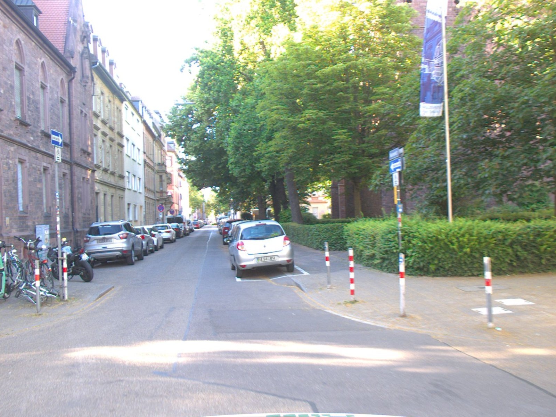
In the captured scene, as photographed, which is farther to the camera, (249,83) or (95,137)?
(95,137)

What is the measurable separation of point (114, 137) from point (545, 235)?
120ft

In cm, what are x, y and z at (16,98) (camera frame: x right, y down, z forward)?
(-1010, -406, 2167)

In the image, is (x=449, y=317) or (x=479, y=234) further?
(x=479, y=234)

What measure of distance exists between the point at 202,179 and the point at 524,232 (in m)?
43.8

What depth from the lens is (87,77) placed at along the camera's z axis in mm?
32890

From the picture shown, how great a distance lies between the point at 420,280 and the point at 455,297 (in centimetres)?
210

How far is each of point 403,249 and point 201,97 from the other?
30.2 metres

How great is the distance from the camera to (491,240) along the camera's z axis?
41.5 feet

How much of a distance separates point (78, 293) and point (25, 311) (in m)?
2.19

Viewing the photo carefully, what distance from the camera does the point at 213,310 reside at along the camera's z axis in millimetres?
9886

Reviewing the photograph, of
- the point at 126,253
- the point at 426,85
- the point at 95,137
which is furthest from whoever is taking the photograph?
the point at 95,137

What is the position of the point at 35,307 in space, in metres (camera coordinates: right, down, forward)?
(-4.83, 1.87, 11.20)

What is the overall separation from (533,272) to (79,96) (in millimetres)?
26770

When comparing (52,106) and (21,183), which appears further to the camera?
(52,106)

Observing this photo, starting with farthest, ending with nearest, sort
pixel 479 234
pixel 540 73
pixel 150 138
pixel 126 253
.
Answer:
pixel 150 138
pixel 126 253
pixel 540 73
pixel 479 234

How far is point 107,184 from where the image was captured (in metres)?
39.9

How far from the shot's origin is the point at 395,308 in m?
9.69

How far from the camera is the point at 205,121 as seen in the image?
46.5 m

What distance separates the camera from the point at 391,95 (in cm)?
2513

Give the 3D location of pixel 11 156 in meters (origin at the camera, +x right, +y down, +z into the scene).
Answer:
(-9.94, -1.83, 20.98)

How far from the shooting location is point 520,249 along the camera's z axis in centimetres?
1278

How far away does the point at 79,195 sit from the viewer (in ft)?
102
